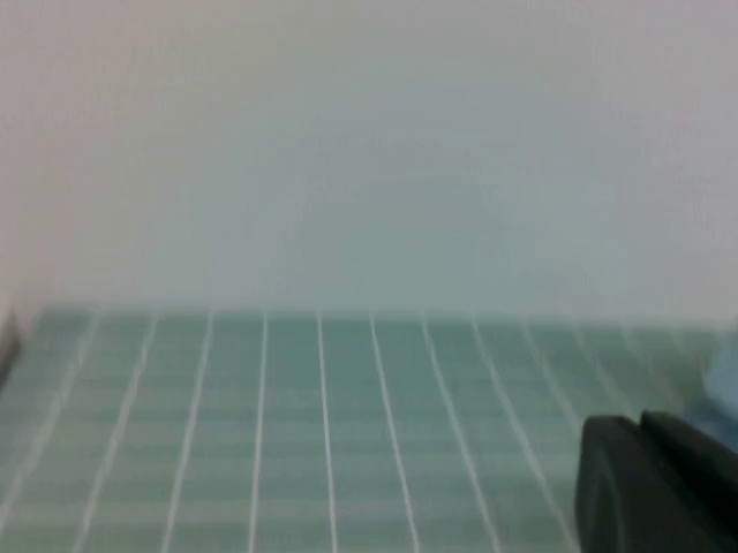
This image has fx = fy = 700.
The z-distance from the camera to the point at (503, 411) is 22.2 inches.
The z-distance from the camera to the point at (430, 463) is 19.8 inches.
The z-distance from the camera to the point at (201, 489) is 18.3 inches.
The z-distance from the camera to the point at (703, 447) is 3.9 inches.
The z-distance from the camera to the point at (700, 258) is 25.7 inches.
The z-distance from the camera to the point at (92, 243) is 23.1 inches.
